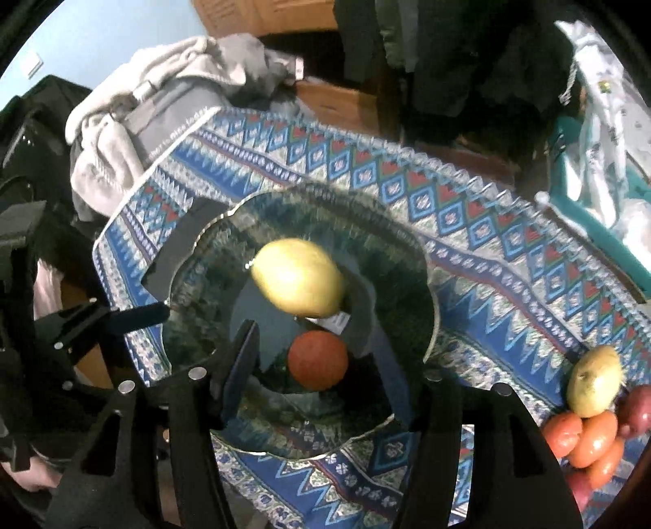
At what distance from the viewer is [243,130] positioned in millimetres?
360

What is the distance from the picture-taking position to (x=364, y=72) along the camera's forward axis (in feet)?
1.336

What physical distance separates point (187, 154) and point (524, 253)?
0.504 meters

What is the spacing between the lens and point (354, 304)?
0.224 meters

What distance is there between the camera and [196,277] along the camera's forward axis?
0.283 m

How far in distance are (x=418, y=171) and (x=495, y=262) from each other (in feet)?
0.428

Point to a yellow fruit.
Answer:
(299,277)

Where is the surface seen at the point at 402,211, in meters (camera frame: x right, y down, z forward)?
(0.091, -0.054, 0.246)

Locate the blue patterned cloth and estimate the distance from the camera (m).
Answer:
[509,285], 0.166 m

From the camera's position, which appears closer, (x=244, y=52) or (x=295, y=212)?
(x=295, y=212)

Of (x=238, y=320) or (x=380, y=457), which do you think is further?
(x=238, y=320)

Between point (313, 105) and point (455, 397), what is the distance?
91.0 cm

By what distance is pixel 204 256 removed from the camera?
293 millimetres

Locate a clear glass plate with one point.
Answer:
[195, 285]

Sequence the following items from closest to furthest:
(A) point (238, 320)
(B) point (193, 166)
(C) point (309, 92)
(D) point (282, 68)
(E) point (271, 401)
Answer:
1. (E) point (271, 401)
2. (A) point (238, 320)
3. (B) point (193, 166)
4. (D) point (282, 68)
5. (C) point (309, 92)

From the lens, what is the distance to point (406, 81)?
1.287ft

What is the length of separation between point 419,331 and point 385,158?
0.203m

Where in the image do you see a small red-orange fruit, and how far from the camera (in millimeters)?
(318, 360), 170 millimeters

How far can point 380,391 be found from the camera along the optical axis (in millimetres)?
175

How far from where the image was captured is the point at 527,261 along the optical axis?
17.0cm

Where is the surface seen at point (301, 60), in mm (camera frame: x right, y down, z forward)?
(-48, -711, 670)
